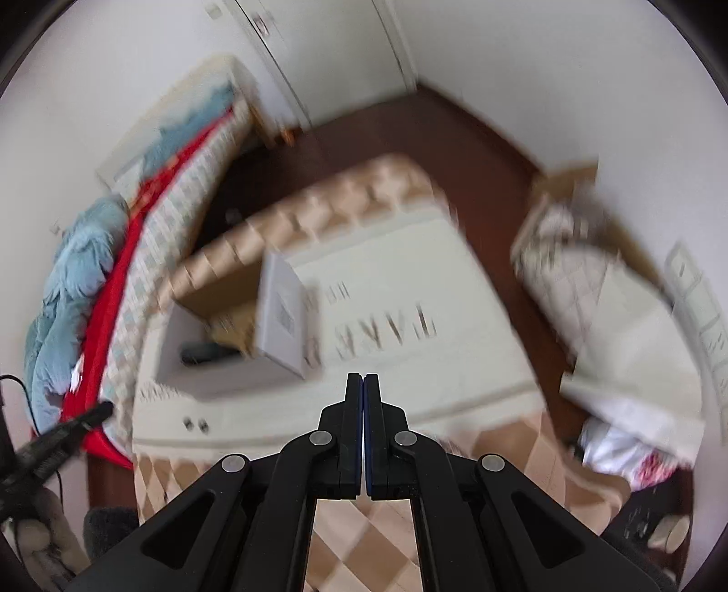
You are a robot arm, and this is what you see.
Could you estimate how far pixel (423, 94) is from the camera? I need it in millimeters. Format: JSON
Answer: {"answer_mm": 1525}
quick q: pixel (560, 112) farther from cam than pixel (542, 409)? Format: JSON
Answer: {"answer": true}
In this picture, how far from the camera is pixel (504, 254)? I need it in millimeters. Format: JSON
Answer: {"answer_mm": 765}
If you measured from the camera, would pixel (577, 421) or pixel (483, 351) be closer? Format: JSON
Answer: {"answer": "pixel (483, 351)"}
What is the depth value of pixel (346, 133)? I need it in millimeters. Format: JSON
Answer: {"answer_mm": 1504}
